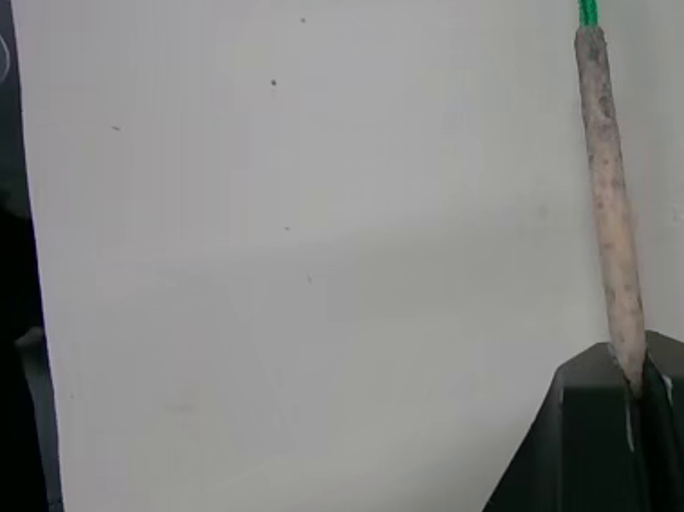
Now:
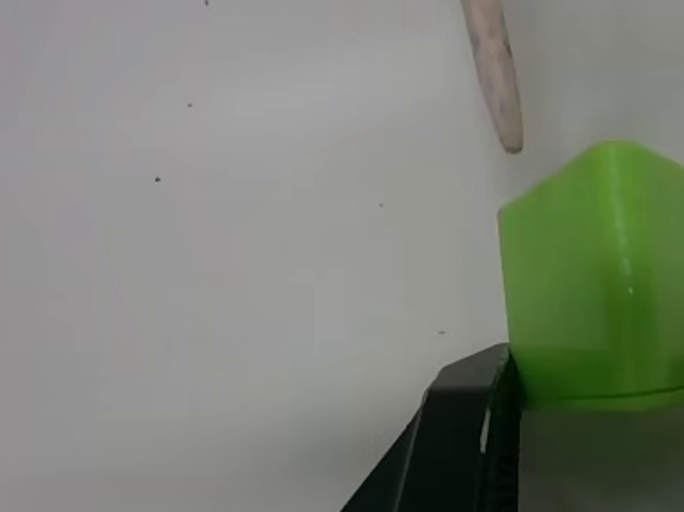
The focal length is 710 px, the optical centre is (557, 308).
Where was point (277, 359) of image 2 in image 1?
[388, 241]
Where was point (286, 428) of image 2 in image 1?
[398, 301]
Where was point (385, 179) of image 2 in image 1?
[487, 83]
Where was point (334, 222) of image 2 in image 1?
[441, 121]
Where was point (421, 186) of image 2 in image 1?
[521, 89]
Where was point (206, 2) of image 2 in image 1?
out of view
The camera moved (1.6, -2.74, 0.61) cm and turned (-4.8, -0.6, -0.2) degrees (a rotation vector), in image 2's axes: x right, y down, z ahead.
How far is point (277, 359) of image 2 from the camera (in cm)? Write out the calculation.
Match in image 1: (388, 241)
Lens distortion: small
Corrected for the turn = (388, 241) rotated by (4.8, 0.6, 0.2) degrees = (394, 180)
Disparity in y = 180 - 359 = -179 px
Pixels from centre = 180 - 308 = -128 px
Depth = (focal length * move down - pixels from centre * move ahead) / disparity = (710 * (-2.74) - (-128) * 0.61) / (-179) = (-1945.4 - (-78.08)) / (-179) = -1867.32 / (-179) = 10.4 cm
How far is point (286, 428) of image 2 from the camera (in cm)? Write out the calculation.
Match in image 1: (398, 301)
Lens distortion: small
Corrected for the turn = (398, 301) rotated by (4.8, 0.6, 0.2) degrees = (405, 241)
Disparity in y = 241 - 428 = -187 px
Pixels from centre = 241 - 308 = -67 px
Depth = (focal length * move down - pixels from centre * move ahead) / disparity = (710 * (-2.74) - (-67) * 0.61) / (-187) = (-1945.4 - (-40.87)) / (-187) = -1904.53 / (-187) = 10.2 cm
